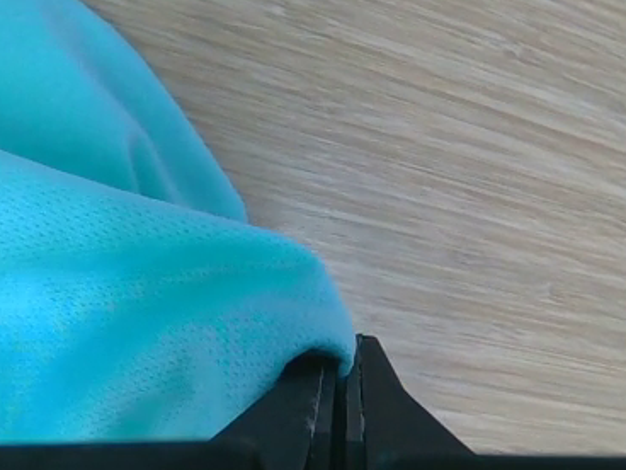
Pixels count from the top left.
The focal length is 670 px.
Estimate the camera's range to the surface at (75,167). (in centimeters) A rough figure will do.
It's 17 cm away.
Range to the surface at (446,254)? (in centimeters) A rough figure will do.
Looks like 22 cm.
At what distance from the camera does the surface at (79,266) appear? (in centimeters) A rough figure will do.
Roughly 14 cm from the viewpoint.
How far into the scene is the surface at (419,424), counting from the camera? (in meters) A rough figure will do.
Its depth is about 0.09 m.
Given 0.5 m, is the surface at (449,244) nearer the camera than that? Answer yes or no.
Yes.
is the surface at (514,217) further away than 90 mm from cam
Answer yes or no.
Yes.
